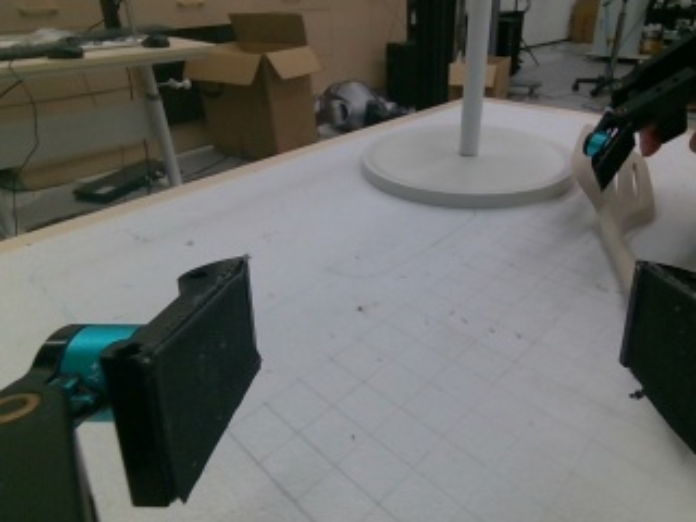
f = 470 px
In this picture, how far from the camera is the spot at column 603, row 44?
Looks like 13.0 feet.
Estimate the depth separation of the spot at column 322, row 133 relative to the spot at column 651, row 333.
Roughly 8.3 feet farther from the camera.
What's the straight distance from the spot at column 451, row 183 over to the spot at column 651, row 333?
It comes to 1.1 feet.
I'd like the distance from the camera to the spot at column 544, row 85.
Estimated at 11.4 feet.
